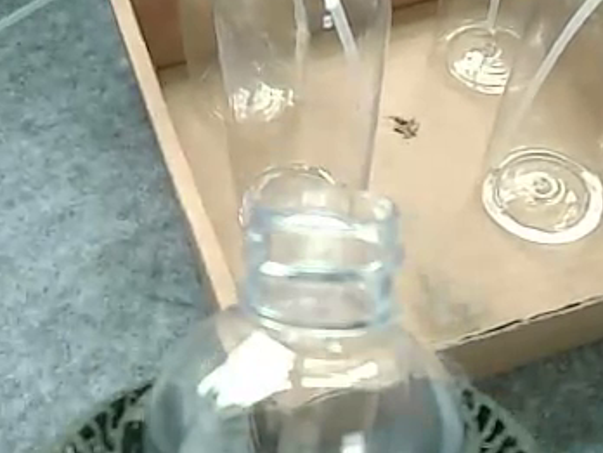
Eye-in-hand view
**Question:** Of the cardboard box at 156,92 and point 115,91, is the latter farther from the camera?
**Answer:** Yes.

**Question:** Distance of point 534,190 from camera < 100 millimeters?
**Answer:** No.

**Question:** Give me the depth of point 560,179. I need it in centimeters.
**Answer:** 23.7 centimeters.

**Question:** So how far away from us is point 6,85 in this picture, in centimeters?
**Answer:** 28.9 centimeters.

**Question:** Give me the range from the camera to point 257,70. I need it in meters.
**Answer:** 0.184 meters.

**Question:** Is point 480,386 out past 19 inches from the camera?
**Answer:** No.

